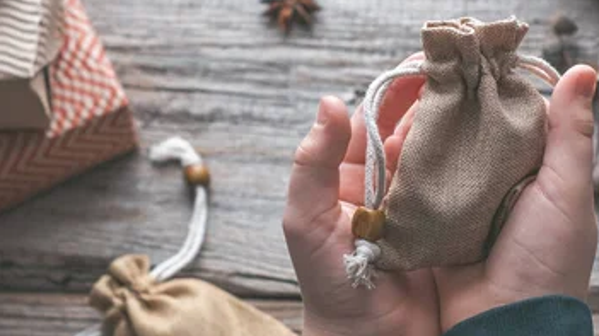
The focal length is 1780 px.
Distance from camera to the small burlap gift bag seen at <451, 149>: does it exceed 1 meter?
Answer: No
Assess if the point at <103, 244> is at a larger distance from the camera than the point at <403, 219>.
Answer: Yes
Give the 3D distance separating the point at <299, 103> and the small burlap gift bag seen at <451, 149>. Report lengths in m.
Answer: 0.209 meters
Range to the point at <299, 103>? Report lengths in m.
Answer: 0.862 meters
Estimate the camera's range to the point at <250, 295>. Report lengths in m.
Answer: 0.828 meters
